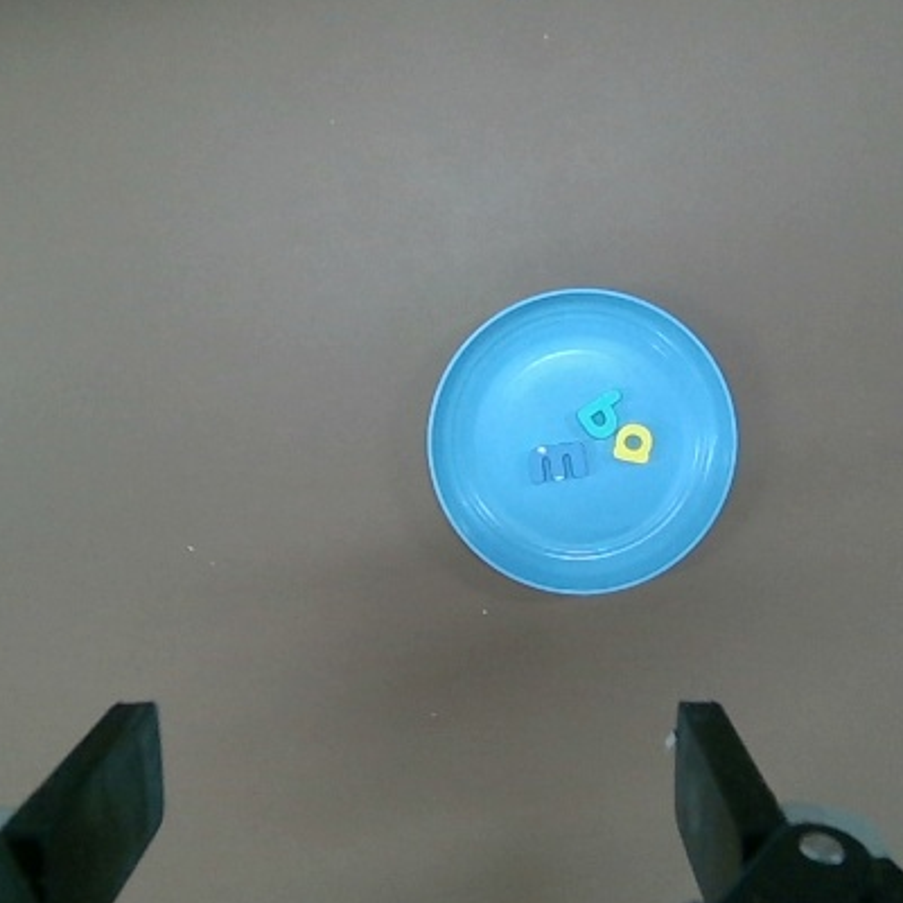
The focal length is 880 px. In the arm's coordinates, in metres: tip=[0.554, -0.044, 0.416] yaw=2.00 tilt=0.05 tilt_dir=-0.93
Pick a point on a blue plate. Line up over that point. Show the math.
Blue plate: at (583, 416)
Where the gripper would land: (492, 423)
Gap right in the picture: about 0.060 m
Gap up in the picture: about 0.004 m
Picture right, in the arm's axes = (cos(yaw), sin(yaw)) = (cos(2.00), sin(2.00)) = (-0.416, 0.909)
Picture up, in the arm's axes = (-sin(yaw), cos(yaw)) = (-0.909, -0.416)
Move = gap right * picture right + gap up * picture up = 0.060 * (-0.416, 0.909) + 0.004 * (-0.909, -0.416) = (-0.029, 0.053) m
Goal = tip + move = (0.554, -0.044) + (-0.029, 0.053) = (0.525, 0.009) m
Distance to move = sqrt((-0.029)^2 + 0.053^2) = 0.060 m
Lined up already (within 0.02 m)? 0.060 >= 0.02, so no
